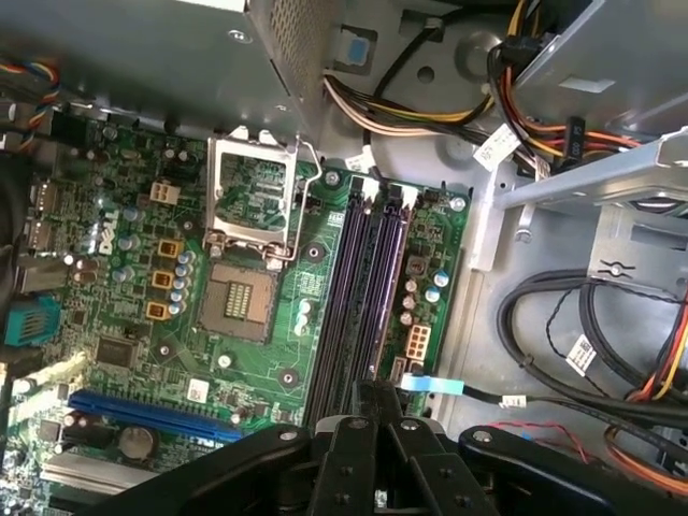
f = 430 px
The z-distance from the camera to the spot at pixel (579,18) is 5.5 in.
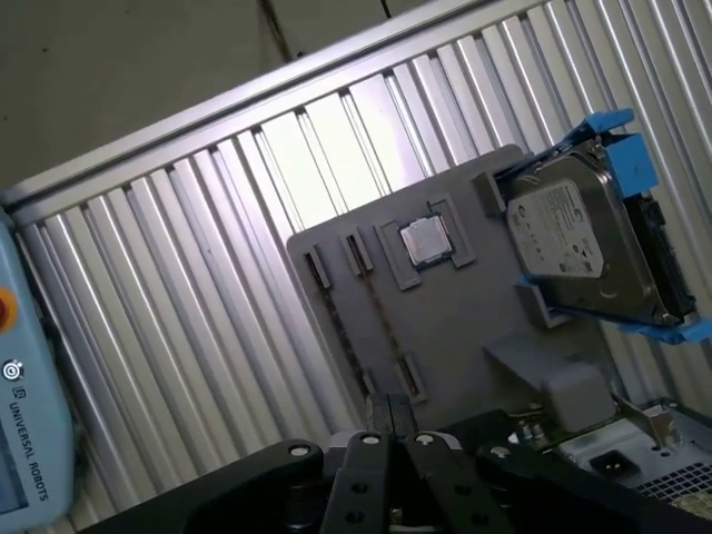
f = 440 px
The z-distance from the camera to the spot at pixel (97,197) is 14.4 in.
